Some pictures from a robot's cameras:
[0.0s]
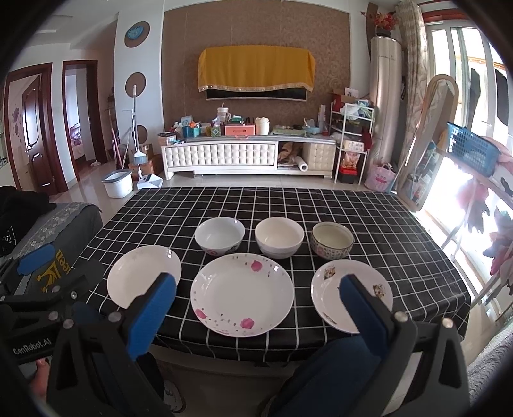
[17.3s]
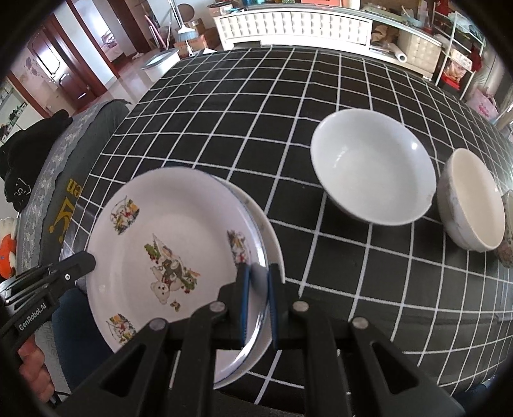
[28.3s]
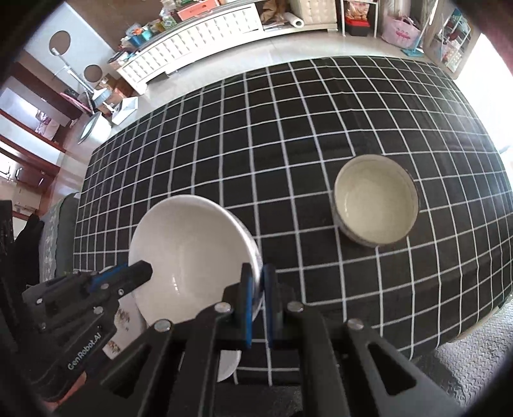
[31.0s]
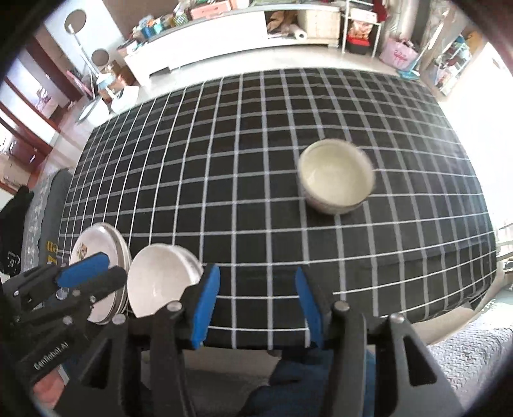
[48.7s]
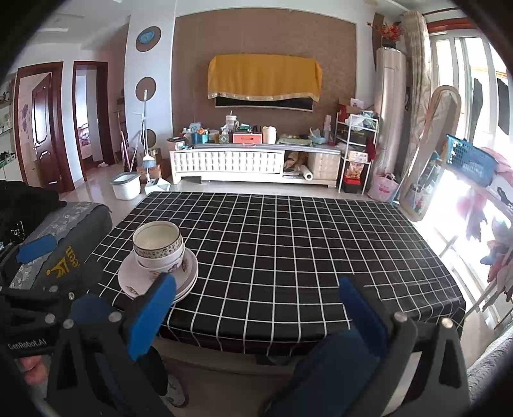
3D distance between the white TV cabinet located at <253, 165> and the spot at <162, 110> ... 131 centimeters
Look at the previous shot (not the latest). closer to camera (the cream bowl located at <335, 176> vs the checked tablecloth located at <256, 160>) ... the cream bowl
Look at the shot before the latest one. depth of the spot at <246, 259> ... 27 centimeters
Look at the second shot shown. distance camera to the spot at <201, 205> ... 15 centimeters
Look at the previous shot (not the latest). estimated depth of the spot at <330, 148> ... 25 centimeters
